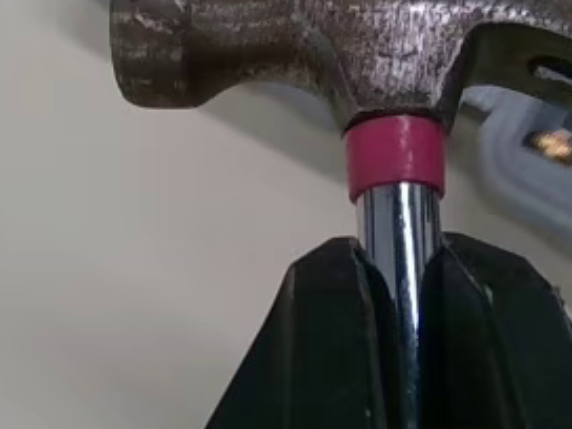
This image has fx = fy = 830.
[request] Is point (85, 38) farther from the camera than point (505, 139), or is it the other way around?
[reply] Point (85, 38).
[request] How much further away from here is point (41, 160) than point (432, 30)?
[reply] 4.8 in.
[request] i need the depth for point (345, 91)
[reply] 3.9 in.
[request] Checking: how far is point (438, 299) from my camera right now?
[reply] 3.6 in.
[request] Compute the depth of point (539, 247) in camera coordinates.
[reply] 7.8 in.
